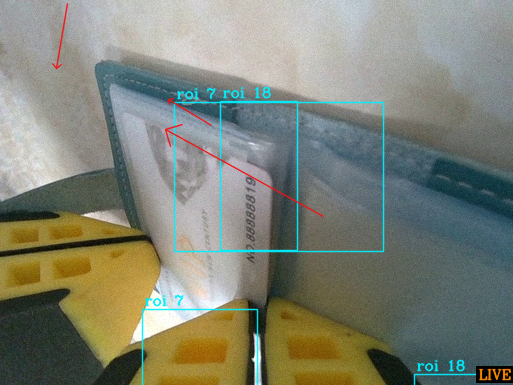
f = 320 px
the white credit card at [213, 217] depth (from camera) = 3.3 in
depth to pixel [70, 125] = 5.6 in
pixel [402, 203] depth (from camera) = 2.2 in
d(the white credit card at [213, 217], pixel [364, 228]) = 1.5 in
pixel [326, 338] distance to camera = 2.7 in
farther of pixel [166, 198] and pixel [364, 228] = Pixel [166, 198]
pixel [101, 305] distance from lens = 3.6 in
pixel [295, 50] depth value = 2.4 in
